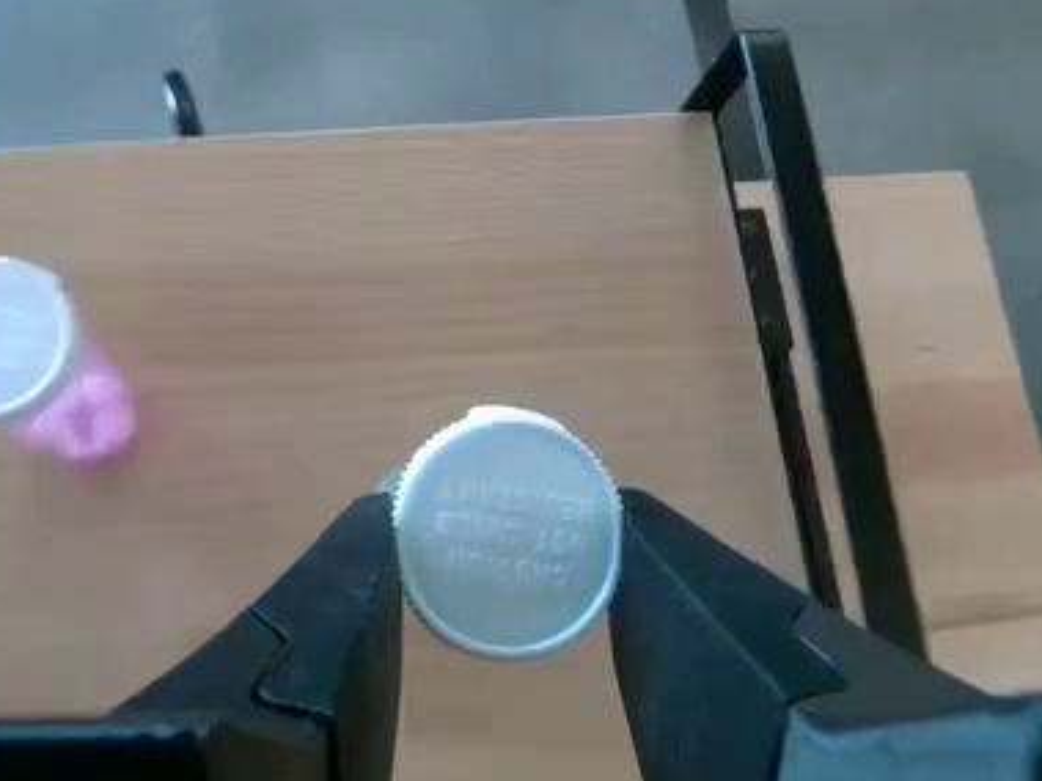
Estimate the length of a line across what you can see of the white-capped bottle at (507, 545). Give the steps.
Real span ≈ 2.7 cm
Edges: (507, 408), (507, 658)
Apparent span = 658 - 408 = 250 px
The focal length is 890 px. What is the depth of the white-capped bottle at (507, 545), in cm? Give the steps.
Depth = focal length * real span / apparent span = 890 * 2.7 / 250 = 9.6 cm
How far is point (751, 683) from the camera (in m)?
0.065
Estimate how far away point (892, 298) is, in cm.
38.6
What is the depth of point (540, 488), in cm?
9.9
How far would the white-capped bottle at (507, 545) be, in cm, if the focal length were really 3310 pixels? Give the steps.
Depth = focal length * real span / apparent span = 3310 * 2.7 / 250 = 35.7 cm
